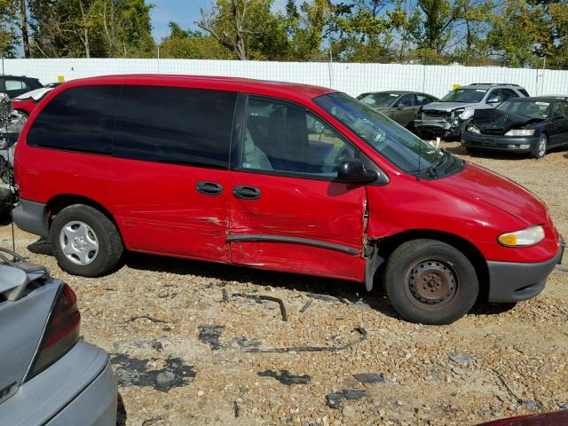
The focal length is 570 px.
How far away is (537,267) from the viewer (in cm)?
412

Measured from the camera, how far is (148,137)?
190 inches

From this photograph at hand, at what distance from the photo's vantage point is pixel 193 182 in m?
4.62

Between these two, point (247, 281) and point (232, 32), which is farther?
point (232, 32)

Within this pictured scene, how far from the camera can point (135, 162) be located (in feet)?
15.8

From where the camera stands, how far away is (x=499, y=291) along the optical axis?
4.20 metres

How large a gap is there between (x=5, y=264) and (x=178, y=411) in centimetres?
141

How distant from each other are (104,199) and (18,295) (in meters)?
2.89

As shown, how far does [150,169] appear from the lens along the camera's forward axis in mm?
4750

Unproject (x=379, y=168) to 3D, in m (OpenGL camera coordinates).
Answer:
(0.72, 0.34, -4.29)

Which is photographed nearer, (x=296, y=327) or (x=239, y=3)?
(x=296, y=327)

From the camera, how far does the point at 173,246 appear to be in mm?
4887

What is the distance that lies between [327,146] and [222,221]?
41.1 inches

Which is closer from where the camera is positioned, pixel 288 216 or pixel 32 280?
pixel 32 280

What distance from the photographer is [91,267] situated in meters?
5.17

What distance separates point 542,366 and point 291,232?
2010mm

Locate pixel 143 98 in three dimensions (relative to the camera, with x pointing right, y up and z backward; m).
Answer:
(-1.21, 0.99, -4.89)

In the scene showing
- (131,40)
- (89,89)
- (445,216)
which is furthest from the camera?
(131,40)

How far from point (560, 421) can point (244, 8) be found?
106 ft

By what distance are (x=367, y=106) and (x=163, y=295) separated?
2.56 metres

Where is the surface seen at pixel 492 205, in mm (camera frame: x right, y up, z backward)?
(1524, 55, -4148)

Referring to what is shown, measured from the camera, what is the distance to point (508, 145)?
43.0 feet

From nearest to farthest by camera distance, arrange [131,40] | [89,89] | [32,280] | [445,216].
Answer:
1. [32,280]
2. [445,216]
3. [89,89]
4. [131,40]
